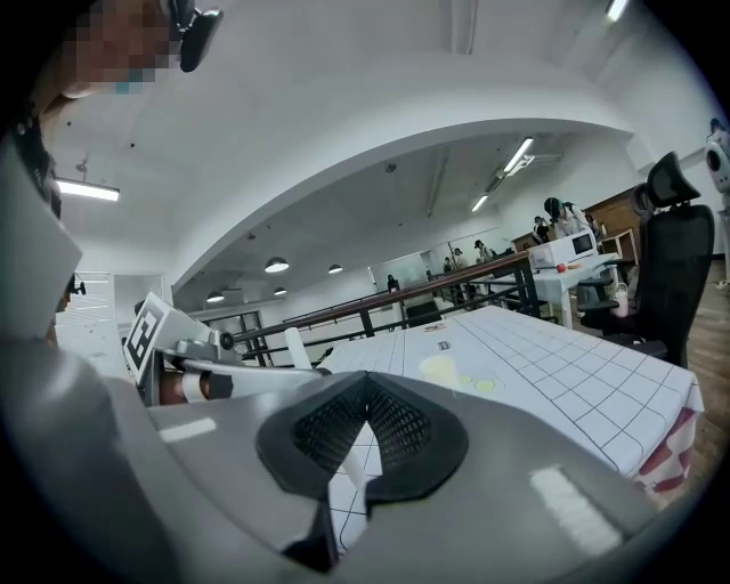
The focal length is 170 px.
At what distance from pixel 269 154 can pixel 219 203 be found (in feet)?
3.01

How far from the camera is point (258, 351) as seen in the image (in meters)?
1.58

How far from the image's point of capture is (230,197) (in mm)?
1586

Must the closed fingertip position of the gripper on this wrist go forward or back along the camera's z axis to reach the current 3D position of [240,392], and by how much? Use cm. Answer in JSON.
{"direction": "back", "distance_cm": 2.5}

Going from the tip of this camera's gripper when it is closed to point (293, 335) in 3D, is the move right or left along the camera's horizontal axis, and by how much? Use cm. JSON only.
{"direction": "left", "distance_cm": 5.1}

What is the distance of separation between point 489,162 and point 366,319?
4.88 m

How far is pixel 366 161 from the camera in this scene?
1.26 metres

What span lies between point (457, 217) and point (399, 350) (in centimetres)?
607.4

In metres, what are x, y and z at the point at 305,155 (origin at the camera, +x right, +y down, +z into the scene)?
(-0.570, -1.233, 1.314)

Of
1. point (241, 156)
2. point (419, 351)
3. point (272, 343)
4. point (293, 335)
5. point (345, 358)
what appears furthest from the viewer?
point (272, 343)

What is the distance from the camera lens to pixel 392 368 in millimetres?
570

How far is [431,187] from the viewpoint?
13.586ft

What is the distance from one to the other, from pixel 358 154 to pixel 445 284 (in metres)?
1.20

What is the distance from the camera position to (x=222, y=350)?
0.435 ft

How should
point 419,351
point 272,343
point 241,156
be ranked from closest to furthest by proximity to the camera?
point 419,351 < point 241,156 < point 272,343

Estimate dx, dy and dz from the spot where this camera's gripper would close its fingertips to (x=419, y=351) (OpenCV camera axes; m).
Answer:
(0.213, 0.195, 0.539)

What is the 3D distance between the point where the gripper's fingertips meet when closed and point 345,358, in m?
0.76

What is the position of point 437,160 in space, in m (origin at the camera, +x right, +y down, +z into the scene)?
(1.520, -2.784, 3.074)

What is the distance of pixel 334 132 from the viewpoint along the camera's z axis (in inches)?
48.81

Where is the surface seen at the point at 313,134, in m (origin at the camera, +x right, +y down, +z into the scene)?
(-0.522, -1.505, 1.302)

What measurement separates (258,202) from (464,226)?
5880 mm

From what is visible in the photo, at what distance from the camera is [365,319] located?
1.27m

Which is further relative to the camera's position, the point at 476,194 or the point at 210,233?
the point at 476,194

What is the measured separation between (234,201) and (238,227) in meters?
0.36

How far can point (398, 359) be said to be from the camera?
2.070 feet

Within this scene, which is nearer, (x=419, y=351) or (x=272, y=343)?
(x=419, y=351)

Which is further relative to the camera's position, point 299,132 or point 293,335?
point 299,132
